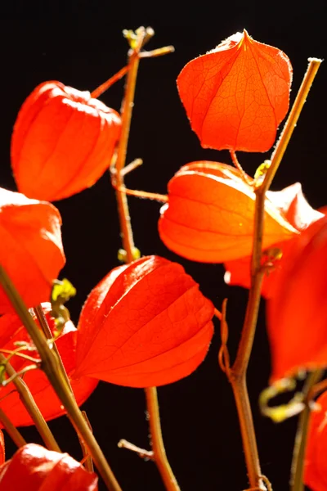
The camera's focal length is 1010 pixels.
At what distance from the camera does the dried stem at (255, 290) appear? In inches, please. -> 12.5
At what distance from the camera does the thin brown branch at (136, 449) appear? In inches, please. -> 14.6
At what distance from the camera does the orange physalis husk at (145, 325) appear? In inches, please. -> 12.8
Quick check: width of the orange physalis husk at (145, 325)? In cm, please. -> 4.7
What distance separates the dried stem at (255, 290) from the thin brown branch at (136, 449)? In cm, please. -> 8.9
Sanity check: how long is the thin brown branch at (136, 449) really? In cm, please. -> 1.4
